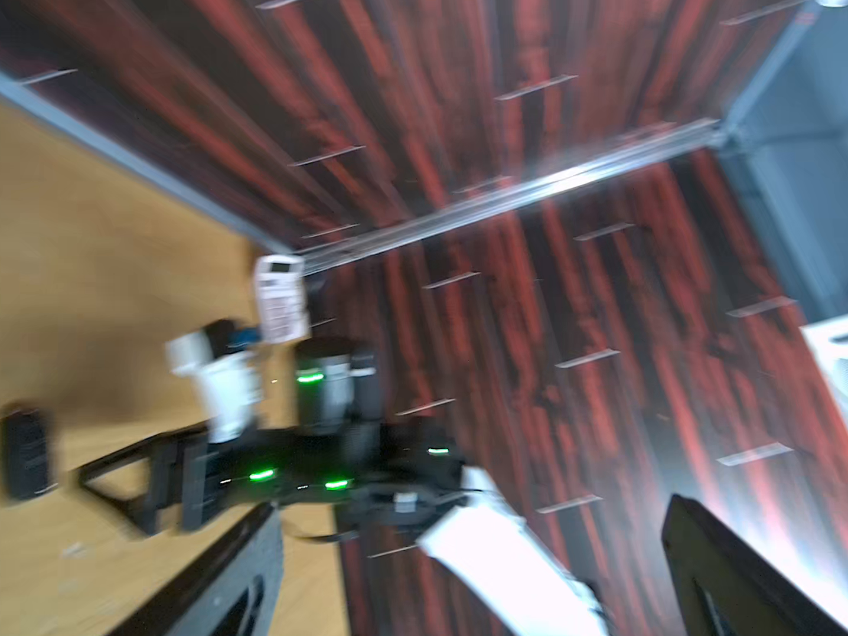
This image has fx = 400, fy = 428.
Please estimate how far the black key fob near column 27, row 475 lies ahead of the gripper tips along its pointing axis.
15.9 cm
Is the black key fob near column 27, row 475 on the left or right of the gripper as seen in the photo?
left
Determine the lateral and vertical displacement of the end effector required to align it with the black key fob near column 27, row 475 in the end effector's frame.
left 35.3 cm, down 17.6 cm
